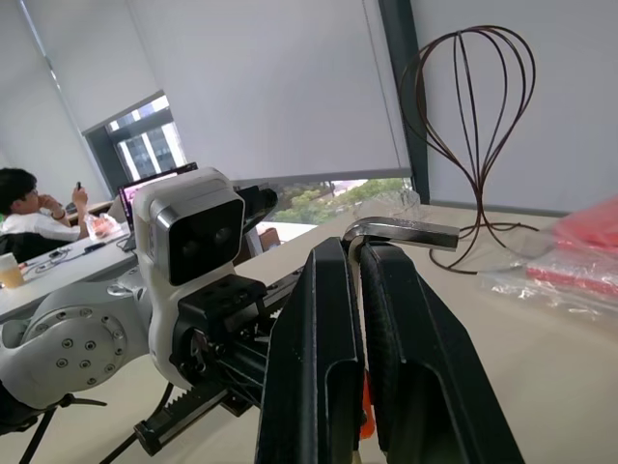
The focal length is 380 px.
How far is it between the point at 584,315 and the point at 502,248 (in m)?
0.173

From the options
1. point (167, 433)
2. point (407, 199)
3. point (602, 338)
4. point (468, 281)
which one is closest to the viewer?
point (167, 433)

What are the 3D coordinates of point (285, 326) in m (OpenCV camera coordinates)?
(-0.004, 0.017, 0.067)

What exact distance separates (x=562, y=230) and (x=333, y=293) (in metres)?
0.458

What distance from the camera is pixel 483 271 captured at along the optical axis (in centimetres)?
45.0

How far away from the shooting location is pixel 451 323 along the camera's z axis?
66 mm

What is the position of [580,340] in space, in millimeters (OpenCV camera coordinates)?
(241, 97, 331)

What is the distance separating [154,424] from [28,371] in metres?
0.110

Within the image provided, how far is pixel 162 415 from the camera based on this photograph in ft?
0.503

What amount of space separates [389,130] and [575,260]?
75.1 cm

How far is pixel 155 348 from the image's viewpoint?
0.633 ft

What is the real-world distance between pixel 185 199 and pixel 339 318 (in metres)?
0.125

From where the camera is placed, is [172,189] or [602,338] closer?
[172,189]

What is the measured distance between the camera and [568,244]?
403 mm

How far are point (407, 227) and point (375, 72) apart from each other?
1.036 metres

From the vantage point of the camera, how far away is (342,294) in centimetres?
6.9

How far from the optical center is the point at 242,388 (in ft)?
0.522

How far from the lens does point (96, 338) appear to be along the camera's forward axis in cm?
22.0

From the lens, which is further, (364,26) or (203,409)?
(364,26)

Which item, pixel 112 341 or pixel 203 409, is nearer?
pixel 203 409

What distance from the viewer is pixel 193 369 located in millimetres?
182

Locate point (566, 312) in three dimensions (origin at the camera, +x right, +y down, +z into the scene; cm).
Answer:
(25.5, 8.1, 37.0)

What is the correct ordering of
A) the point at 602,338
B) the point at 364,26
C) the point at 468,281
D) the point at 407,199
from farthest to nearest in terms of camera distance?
1. the point at 364,26
2. the point at 407,199
3. the point at 468,281
4. the point at 602,338
